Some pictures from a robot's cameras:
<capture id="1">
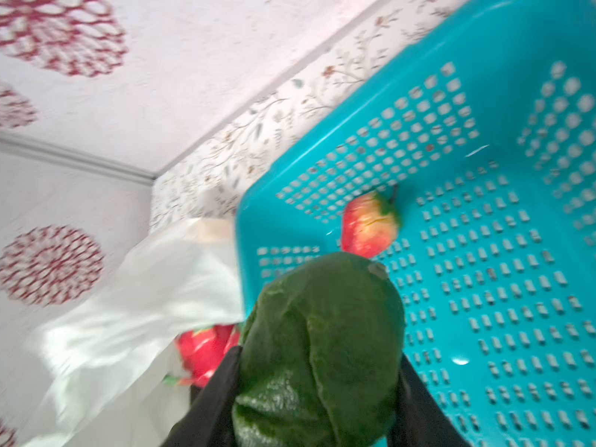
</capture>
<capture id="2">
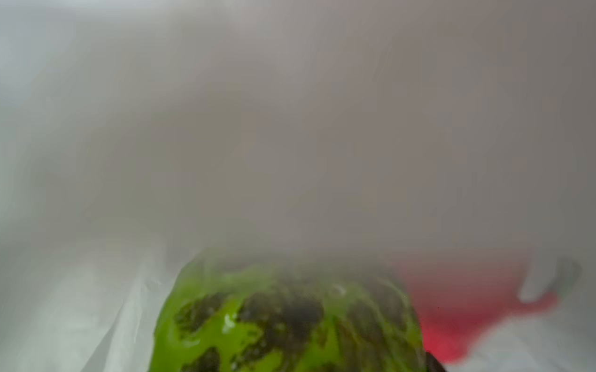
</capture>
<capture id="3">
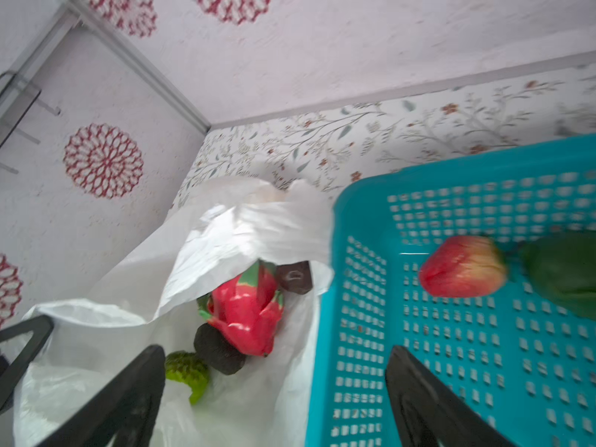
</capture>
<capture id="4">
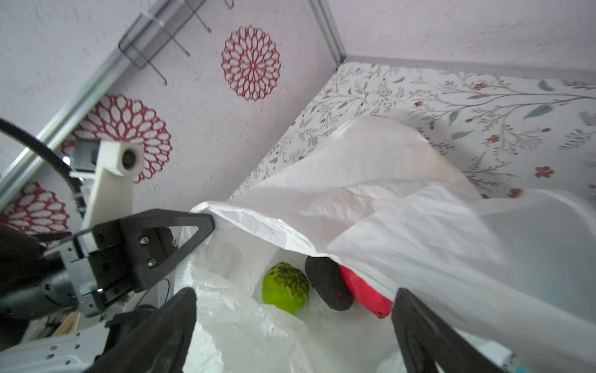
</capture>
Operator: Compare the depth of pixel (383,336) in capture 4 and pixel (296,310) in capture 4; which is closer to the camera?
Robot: pixel (383,336) in capture 4
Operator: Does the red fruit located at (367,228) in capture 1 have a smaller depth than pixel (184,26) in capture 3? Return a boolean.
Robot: true
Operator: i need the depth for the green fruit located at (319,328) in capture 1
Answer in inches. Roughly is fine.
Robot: 3 in
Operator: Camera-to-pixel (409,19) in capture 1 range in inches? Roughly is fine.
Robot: 11 in
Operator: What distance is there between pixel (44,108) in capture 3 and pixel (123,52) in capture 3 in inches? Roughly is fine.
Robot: 8 in
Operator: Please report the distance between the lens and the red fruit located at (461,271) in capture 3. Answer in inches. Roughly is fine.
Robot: 9 in
